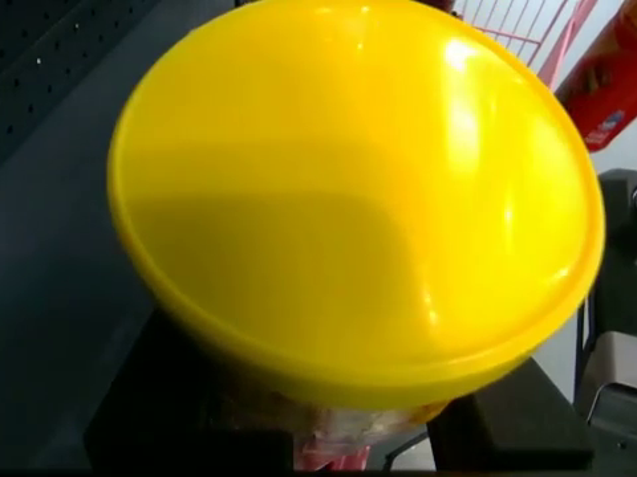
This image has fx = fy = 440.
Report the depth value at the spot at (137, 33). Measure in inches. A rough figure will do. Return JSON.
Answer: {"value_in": 16}
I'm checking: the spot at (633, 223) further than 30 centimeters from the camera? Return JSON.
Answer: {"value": true}
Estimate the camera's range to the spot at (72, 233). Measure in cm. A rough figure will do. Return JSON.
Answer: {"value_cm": 28}
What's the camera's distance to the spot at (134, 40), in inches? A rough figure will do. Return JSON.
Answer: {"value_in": 16}
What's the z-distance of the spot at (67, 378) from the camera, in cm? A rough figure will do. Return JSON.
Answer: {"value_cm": 23}
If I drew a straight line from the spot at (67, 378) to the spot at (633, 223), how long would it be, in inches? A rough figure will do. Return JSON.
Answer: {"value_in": 21}
